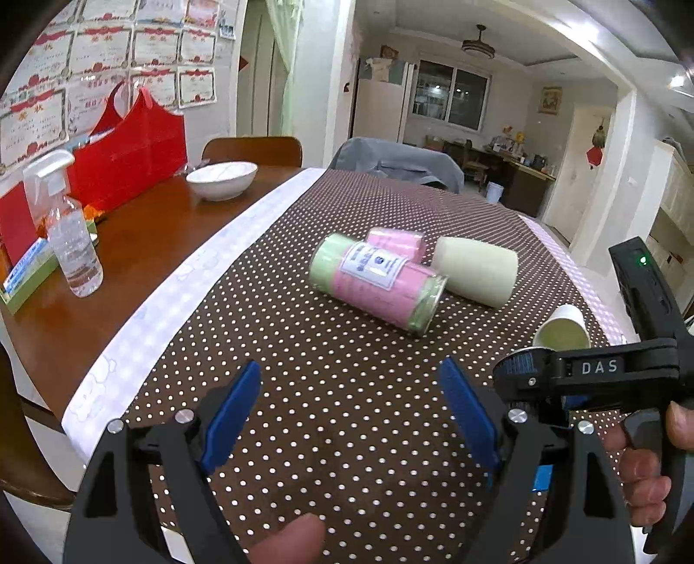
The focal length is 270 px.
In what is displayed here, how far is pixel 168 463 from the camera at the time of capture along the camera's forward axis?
49 mm

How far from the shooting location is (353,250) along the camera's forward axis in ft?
0.86

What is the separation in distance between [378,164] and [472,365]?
2.857ft

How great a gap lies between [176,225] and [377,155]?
766 mm

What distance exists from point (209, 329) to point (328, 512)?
20.0 cm

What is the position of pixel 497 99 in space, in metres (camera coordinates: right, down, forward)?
(2.704, -3.501, 3.371)

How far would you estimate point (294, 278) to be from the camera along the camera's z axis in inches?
12.67

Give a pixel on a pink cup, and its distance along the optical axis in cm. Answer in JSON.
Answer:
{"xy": [397, 241], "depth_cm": 31.7}

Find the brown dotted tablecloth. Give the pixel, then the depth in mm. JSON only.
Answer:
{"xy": [325, 356], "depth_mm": 238}

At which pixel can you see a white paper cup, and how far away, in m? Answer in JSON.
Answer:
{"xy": [562, 332], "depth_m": 0.230}

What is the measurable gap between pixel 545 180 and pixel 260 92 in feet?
12.78

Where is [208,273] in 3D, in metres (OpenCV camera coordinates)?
(-0.180, -0.023, 0.310)

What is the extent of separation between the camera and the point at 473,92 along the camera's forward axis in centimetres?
344.4

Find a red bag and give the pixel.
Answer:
(130,161)

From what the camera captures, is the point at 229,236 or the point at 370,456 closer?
the point at 370,456

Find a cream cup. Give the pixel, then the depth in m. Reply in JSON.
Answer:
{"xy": [477, 269], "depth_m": 0.288}

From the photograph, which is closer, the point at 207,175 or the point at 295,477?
the point at 295,477

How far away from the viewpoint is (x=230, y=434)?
3.08 inches

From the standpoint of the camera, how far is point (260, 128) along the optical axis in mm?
1916

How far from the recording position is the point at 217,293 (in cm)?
28.4

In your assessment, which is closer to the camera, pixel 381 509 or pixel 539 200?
pixel 381 509

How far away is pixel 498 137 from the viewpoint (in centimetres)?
381.2

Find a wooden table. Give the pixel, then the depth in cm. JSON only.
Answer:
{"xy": [130, 256], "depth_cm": 32.5}
